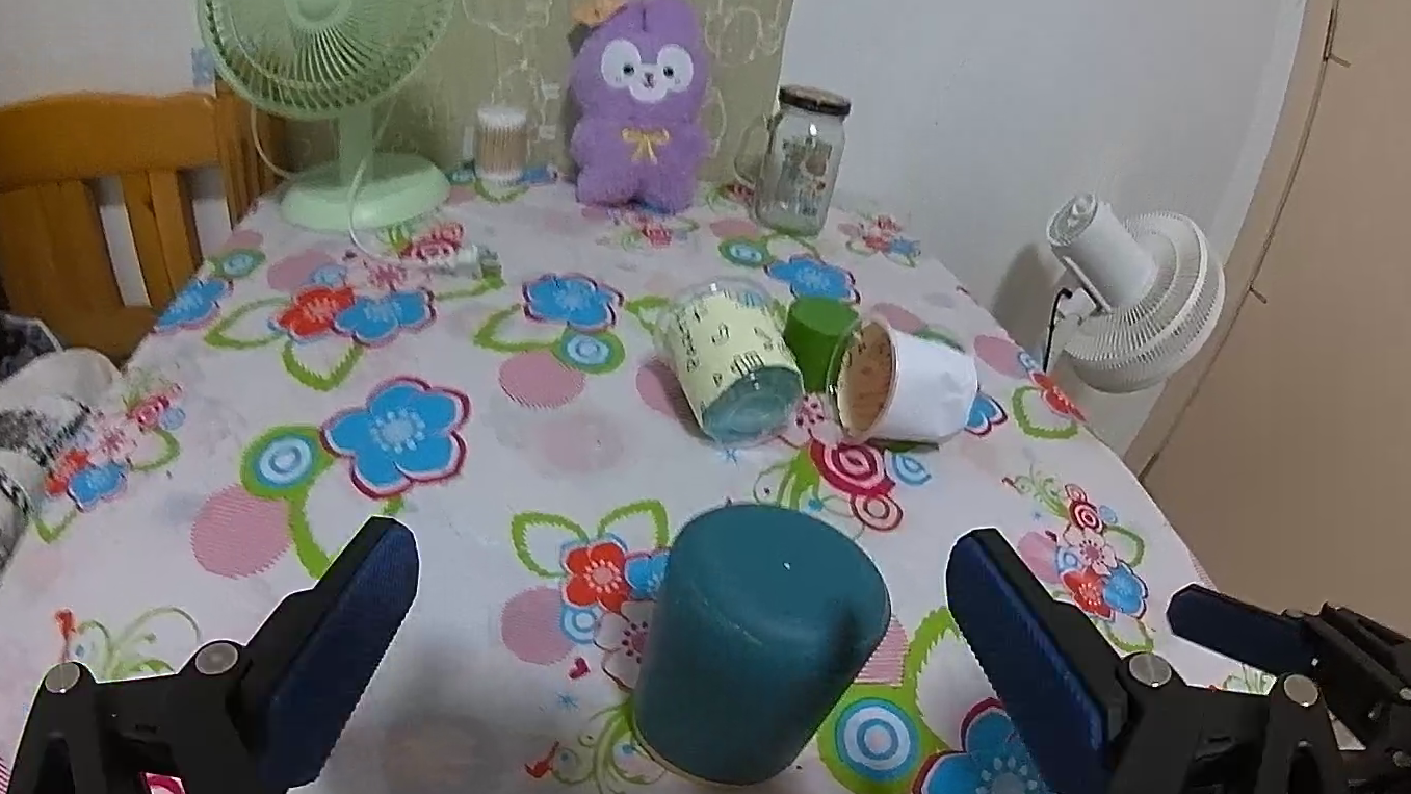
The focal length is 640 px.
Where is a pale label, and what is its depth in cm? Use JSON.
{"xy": [736, 362], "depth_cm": 32.9}
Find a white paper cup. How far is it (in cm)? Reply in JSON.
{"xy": [906, 382], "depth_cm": 33.5}
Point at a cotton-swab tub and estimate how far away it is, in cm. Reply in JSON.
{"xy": [502, 142], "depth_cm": 63.1}
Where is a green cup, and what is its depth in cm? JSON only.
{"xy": [818, 340], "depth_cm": 40.1}
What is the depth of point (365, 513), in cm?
27.8
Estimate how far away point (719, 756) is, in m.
0.176
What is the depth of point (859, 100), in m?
0.722
